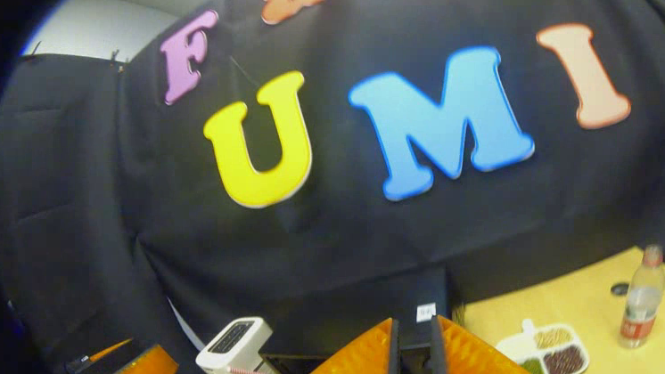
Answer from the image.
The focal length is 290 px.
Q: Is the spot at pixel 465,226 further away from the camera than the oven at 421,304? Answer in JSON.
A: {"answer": true}
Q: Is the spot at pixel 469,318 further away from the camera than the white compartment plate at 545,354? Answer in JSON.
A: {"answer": true}
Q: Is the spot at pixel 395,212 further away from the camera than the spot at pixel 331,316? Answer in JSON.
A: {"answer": true}
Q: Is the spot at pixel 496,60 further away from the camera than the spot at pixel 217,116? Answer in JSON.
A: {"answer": false}
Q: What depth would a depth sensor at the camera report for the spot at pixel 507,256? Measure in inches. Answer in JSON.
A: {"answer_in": 20.7}
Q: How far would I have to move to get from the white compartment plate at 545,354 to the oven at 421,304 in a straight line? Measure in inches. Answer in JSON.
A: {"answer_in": 10.4}
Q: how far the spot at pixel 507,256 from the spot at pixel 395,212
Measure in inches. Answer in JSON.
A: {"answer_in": 11.1}
